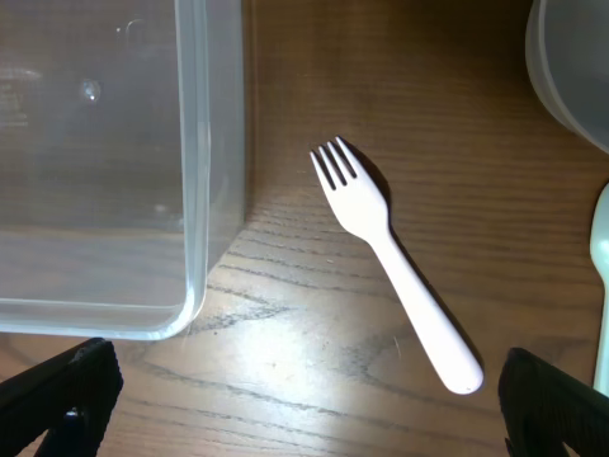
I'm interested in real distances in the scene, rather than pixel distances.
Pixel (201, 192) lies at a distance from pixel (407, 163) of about 0.119 m.
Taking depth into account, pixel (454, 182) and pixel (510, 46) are 0.069 m apart.
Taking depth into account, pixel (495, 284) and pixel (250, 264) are 0.134 m apart.
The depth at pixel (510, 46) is 0.195 m.
